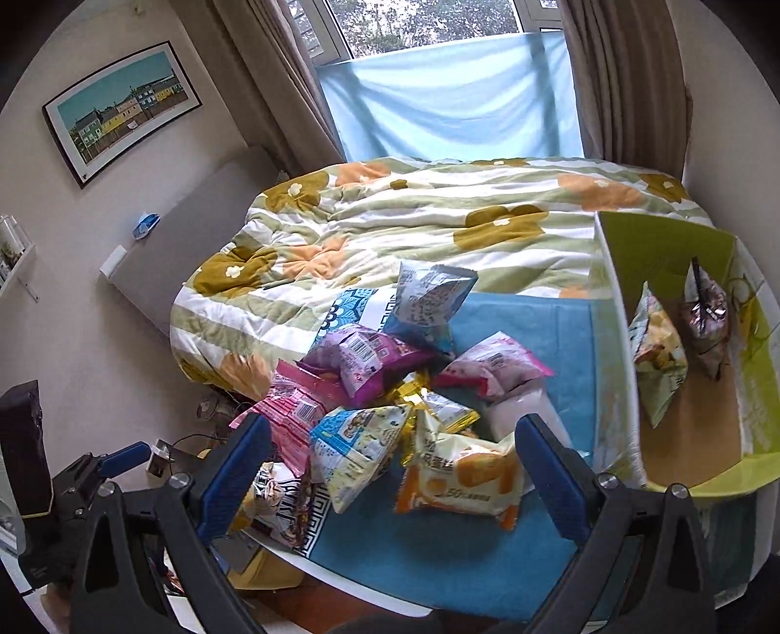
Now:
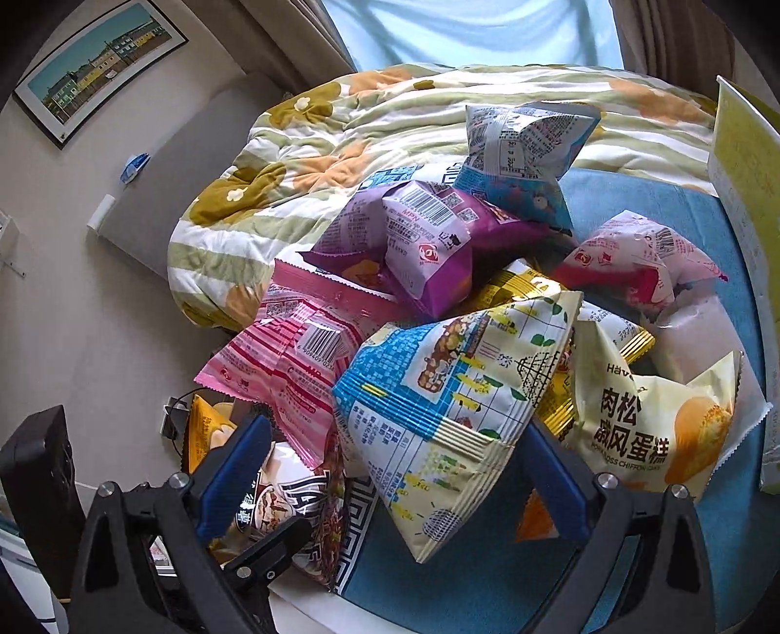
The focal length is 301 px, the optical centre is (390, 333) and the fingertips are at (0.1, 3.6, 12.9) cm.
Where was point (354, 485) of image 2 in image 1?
[317, 489]
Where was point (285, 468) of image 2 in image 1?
[279, 474]
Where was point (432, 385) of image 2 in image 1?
[349, 435]
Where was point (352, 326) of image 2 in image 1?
[322, 404]
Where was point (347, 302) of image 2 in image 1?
[319, 391]
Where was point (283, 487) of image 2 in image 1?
[278, 483]
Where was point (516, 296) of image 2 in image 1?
[401, 396]
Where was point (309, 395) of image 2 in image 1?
[299, 438]
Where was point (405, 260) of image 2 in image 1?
[347, 379]
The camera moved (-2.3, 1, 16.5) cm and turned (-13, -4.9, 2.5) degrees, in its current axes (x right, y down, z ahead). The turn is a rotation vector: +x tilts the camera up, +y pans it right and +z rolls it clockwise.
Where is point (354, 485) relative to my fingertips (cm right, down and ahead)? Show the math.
Same point in image 1: (317, 489)
Lens distortion: too large to triangulate
Depth ≈ 18.0 cm
Right of the camera ≈ -2.4 cm
Down from the camera ≈ 10.0 cm
From the fingertips = (right, down, depth) - fingertips = (-2.4, 10.0, 18.0) - (0.1, 3.6, 12.9) = (-2.5, 6.4, 5.1) cm
Between the fingers? no
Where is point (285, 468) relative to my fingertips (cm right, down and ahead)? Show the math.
Same point in image 1: (279, 474)
Lens distortion: too large to triangulate
Depth ≈ 16.0 cm
Right of the camera ≈ -6.3 cm
Down from the camera ≈ 8.1 cm
From the fingertips = (right, down, depth) - fingertips = (-6.3, 8.1, 16.0) - (0.1, 3.6, 12.9) = (-6.4, 4.5, 3.1) cm
Between the fingers? no
